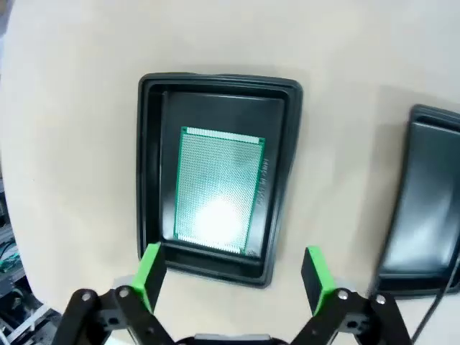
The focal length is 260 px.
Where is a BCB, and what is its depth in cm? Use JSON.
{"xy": [219, 190], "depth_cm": 24.9}
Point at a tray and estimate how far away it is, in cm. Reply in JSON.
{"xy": [147, 165], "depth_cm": 23.4}
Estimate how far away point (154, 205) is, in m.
0.256
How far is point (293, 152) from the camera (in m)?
0.199
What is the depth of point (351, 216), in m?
0.229
